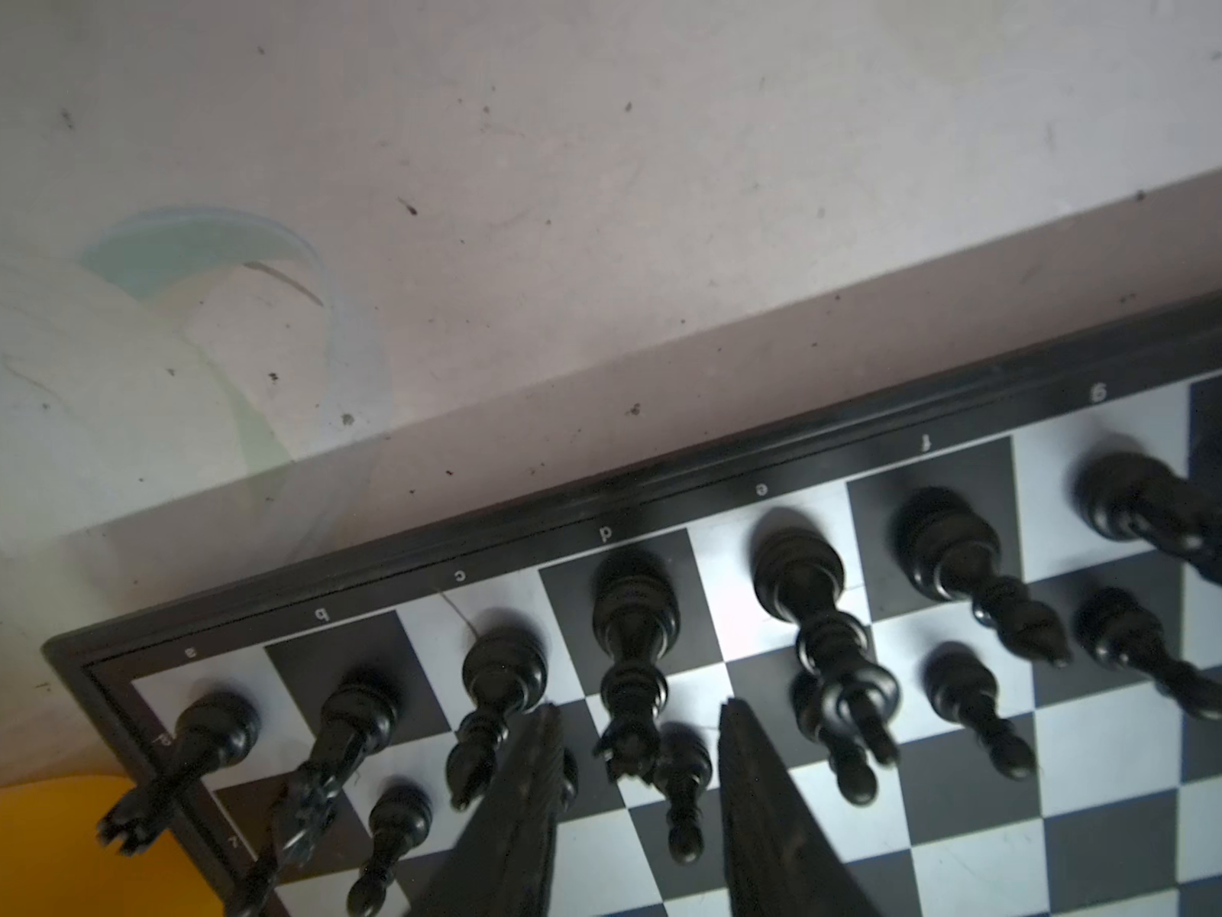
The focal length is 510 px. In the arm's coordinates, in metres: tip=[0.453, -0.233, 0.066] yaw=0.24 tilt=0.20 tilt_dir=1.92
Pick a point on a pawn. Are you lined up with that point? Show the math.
Pawn: at (683, 785)
Going straight down, the gripper lands at: (642, 586)
Offset right in the picture ~ 0.010 m
Offset up in the picture ~ -0.033 m
Picture right, in the arm's axes = (cos(yaw), sin(yaw)) = (cos(0.24), sin(0.24)) = (0.971, 0.238)
Picture up, in the arm's axes = (-sin(yaw), cos(yaw)) = (-0.238, 0.971)
Move = offset right * picture right + offset up * picture up = 0.010 * (0.971, 0.238) + (-0.033) * (-0.238, 0.971) = (0.018, -0.030) m
Goal = tip + move = (0.453, -0.233) + (0.018, -0.030) = (0.471, -0.263) m
Length of the move = sqrt(0.018**2 + (-0.030)**2) = 0.035 m
Lined up (within 0.02 m)? 0.035 >= 0.02, so no
